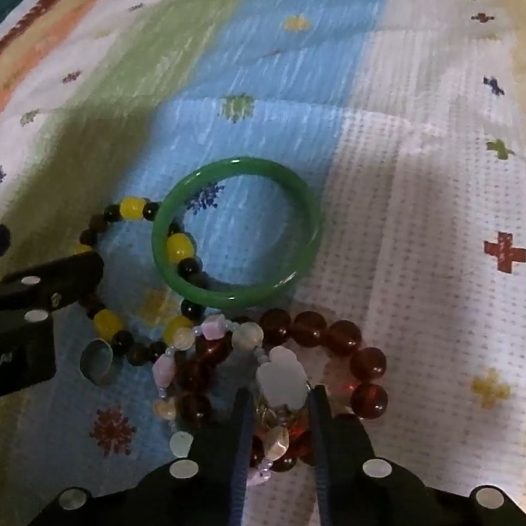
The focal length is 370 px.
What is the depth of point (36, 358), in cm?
8.2
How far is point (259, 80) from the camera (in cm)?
18.7
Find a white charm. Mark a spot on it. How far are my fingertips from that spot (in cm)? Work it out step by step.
Where the fingertips would meet: at (289, 414), depth ≈ 12.9 cm
White charm: at (282, 379), depth ≈ 12.1 cm
Ahead = object depth − fingertip depth = 12.1 − 12.9 = -0.8 cm
Right of the fingertips ≈ -0.2 cm
Down from the fingertips ≈ -1.4 cm
Distance = √(ahead² + right² + down²) = √((-0.8)² + (-0.2)² + (-1.4)²) = 1.6 cm
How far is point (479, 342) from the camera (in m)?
0.128
